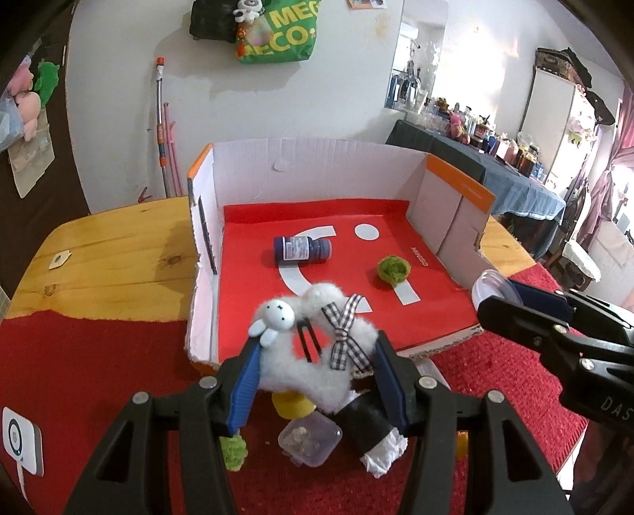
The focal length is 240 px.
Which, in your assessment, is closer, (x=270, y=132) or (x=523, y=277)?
(x=523, y=277)

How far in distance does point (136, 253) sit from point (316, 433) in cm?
28.7

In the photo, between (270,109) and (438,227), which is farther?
(270,109)

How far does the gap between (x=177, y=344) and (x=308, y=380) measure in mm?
136

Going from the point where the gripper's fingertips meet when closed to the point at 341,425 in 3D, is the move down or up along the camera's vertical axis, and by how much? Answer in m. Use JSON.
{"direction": "down", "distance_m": 0.064}

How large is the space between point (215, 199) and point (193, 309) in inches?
6.21

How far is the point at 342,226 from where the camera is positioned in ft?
1.01

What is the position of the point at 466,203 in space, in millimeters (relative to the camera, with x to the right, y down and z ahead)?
(169, -81, 230)

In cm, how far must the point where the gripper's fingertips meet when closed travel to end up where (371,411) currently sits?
6.5

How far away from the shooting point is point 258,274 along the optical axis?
0.767ft

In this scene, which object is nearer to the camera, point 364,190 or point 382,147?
point 382,147

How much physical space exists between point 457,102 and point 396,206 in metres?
1.33

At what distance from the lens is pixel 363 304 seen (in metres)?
0.22

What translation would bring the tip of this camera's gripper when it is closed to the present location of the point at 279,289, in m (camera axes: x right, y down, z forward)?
(-0.036, -0.021, 0.093)

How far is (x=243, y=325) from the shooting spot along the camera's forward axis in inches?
7.45

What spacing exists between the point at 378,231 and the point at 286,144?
0.523 feet

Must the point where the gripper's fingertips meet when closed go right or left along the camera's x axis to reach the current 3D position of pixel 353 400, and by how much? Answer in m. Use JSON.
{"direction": "right", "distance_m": 0.023}

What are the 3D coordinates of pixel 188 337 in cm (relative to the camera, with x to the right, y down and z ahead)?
(-7.7, 3.7, 12.7)

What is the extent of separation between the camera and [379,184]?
0.30 m

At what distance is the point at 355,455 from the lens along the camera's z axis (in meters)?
0.13

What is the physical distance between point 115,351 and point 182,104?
1156 millimetres

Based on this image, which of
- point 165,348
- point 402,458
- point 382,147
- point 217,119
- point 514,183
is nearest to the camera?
point 402,458

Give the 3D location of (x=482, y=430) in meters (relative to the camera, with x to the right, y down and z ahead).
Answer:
(0.053, 0.051, 0.053)

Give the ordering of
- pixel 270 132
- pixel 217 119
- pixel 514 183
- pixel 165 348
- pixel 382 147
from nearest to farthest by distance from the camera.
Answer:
pixel 165 348 < pixel 382 147 < pixel 514 183 < pixel 217 119 < pixel 270 132

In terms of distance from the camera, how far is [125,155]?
33.22 inches

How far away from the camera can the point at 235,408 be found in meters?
0.07

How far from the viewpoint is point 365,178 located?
0.29 metres
